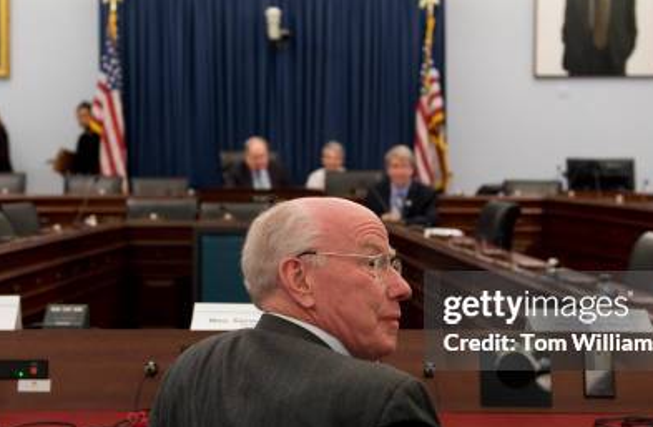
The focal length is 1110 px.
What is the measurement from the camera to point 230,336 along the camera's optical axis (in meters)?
1.69

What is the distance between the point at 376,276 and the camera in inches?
70.1

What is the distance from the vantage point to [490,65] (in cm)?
1327

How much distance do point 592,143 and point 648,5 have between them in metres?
1.74

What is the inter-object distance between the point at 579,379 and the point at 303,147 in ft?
33.6

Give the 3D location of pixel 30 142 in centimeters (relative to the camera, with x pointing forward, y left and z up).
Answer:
(1337, 357, 86)

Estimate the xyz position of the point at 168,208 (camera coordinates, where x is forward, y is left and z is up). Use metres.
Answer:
(8.99, 1.28, 0.04)

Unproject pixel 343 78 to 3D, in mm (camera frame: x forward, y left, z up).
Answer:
(12861, -193, 1565)

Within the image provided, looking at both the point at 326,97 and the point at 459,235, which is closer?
the point at 459,235

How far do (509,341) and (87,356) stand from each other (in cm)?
107

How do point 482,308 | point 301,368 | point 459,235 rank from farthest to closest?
1. point 459,235
2. point 482,308
3. point 301,368

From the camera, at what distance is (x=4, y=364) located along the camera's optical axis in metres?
2.84

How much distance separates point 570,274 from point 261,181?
6473 millimetres

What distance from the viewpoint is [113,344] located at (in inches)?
112

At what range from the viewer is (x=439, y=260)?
6135 millimetres

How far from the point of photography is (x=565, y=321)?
2.72 metres

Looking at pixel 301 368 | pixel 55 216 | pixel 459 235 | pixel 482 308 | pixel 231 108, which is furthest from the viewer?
pixel 231 108

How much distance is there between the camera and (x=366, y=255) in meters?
1.78

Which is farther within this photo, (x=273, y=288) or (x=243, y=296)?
(x=243, y=296)

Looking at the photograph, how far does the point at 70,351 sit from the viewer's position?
2843mm

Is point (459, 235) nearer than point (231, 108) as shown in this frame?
Yes

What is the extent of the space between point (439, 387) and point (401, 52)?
10364 mm

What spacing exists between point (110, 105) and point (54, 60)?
132 centimetres
